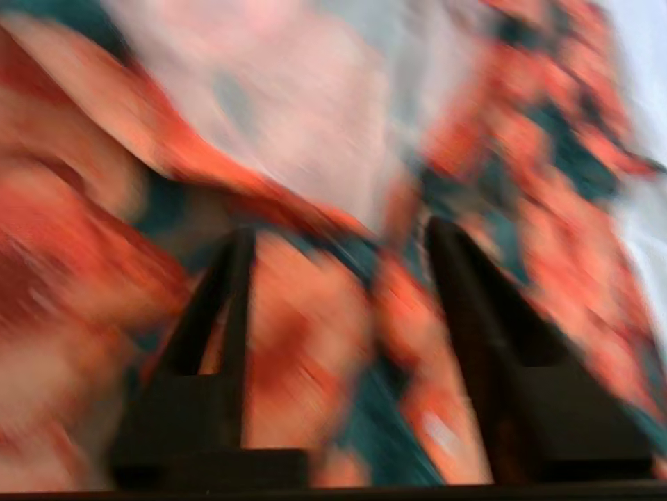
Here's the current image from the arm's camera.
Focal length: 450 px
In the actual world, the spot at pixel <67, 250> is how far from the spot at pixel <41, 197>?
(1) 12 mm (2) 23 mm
(2)
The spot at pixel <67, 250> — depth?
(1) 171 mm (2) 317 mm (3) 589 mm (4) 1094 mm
(1)
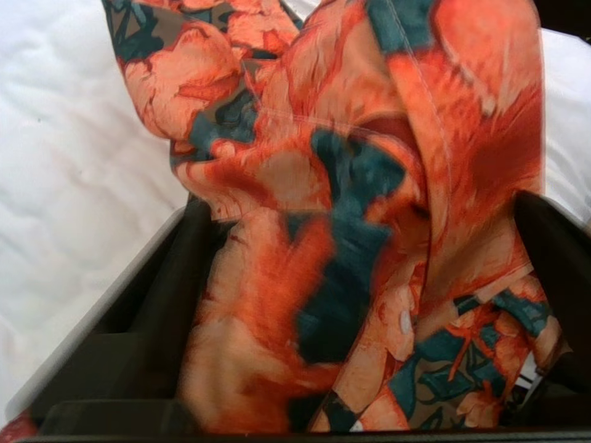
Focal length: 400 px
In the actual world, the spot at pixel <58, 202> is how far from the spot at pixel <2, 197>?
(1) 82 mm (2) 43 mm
(2)
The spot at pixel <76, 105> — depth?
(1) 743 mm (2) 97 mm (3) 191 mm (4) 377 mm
(4)
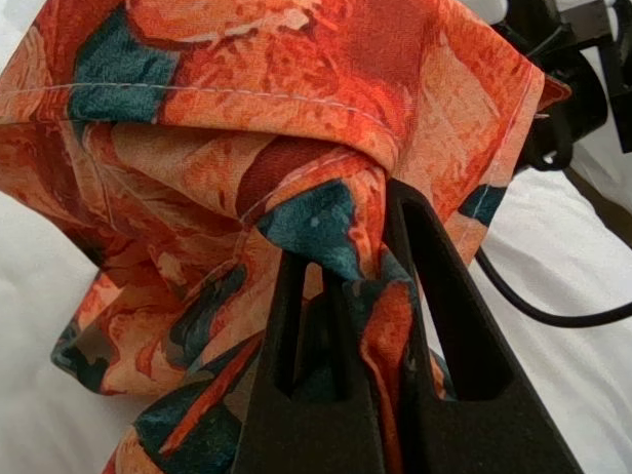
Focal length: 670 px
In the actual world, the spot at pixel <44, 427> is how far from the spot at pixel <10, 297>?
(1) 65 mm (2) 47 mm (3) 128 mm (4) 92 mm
(4)
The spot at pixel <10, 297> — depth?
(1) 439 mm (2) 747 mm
(1)
